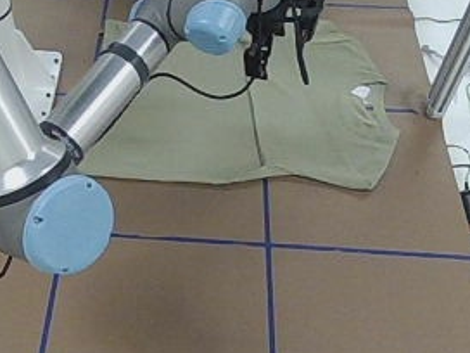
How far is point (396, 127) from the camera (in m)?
1.418
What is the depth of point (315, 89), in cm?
149.9
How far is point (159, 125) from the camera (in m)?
1.419
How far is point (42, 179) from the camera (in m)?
0.697
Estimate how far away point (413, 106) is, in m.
1.455
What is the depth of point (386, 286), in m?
1.186
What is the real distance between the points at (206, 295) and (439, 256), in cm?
45.9
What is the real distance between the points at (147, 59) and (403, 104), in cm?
78.7
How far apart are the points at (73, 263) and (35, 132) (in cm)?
15.4
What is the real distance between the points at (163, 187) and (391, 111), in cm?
57.0
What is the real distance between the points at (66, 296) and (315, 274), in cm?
46.6
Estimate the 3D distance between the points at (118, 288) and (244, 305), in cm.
23.3
